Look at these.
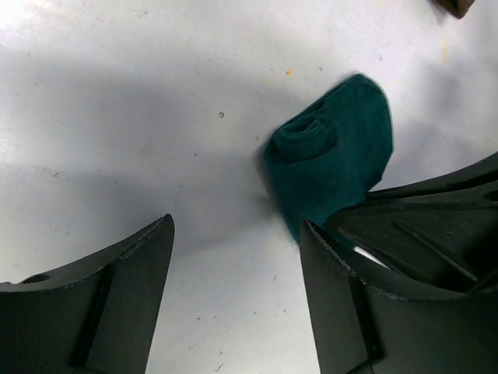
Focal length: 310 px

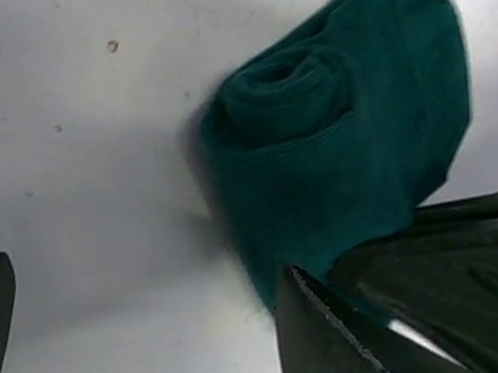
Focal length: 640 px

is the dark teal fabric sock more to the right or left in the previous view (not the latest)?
right

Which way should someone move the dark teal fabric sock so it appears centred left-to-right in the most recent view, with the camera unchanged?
left

